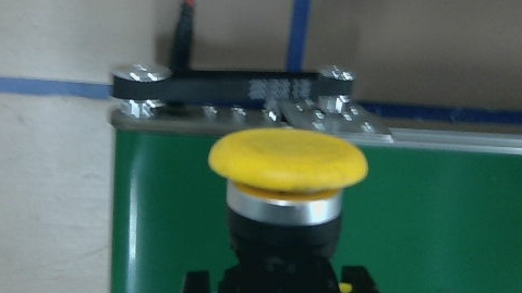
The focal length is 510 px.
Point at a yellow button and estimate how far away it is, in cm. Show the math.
Location: (277, 159)
Edges: (209, 160), (365, 160)
Size in the image = 365 - 209 = 156 px
Physical size ≈ 4.5 cm
Distance from the camera = focal length · physical size / size in the image = 510 · 4.5 / 156 = 14.7 cm
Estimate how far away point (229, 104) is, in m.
0.247
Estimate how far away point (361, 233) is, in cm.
25.7
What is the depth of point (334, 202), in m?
0.141
